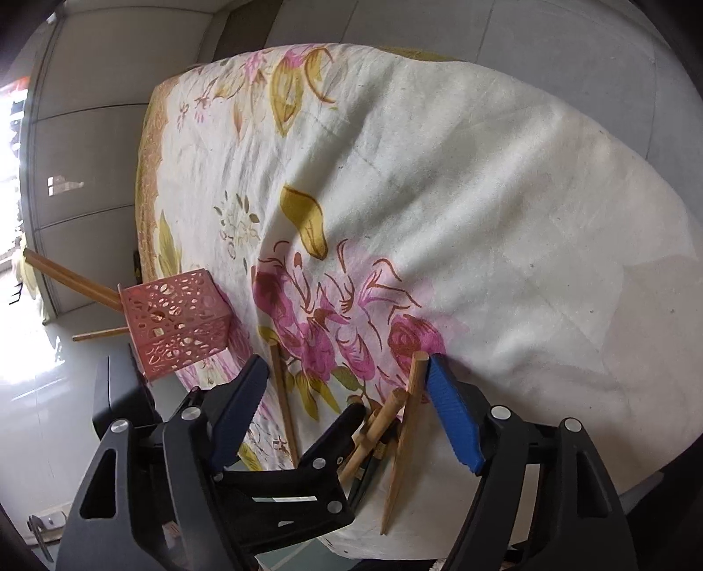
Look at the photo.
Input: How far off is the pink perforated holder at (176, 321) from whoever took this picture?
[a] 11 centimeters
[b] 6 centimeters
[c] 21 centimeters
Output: [c]
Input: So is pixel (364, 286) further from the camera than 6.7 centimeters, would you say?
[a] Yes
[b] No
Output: [a]
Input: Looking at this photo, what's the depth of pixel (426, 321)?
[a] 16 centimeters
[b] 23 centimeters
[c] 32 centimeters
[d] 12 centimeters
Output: [d]
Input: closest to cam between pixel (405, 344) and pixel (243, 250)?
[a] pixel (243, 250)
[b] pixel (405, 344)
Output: [b]
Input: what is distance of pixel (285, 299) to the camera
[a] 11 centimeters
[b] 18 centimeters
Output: [b]
